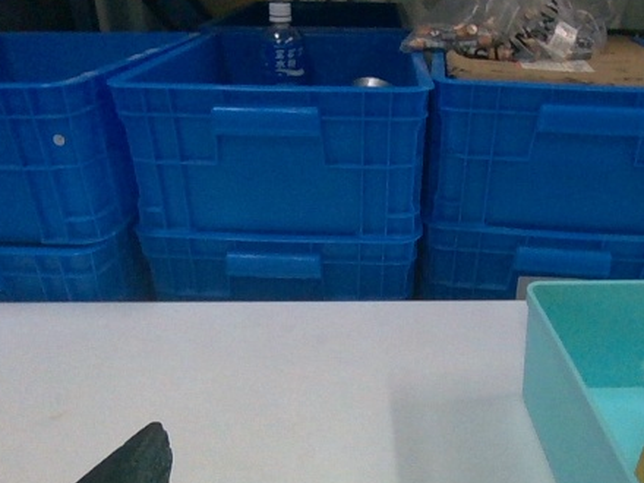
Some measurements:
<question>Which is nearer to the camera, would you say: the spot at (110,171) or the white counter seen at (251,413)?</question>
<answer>white counter seen at (251,413)</answer>
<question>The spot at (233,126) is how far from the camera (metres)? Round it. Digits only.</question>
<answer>0.58</answer>
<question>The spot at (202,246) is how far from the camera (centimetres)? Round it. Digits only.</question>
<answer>66</answer>
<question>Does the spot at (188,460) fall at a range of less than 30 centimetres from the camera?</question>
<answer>nope</answer>
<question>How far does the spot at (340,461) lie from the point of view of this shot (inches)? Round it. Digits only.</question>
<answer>16</answer>
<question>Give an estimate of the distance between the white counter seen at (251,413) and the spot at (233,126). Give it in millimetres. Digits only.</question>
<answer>273</answer>
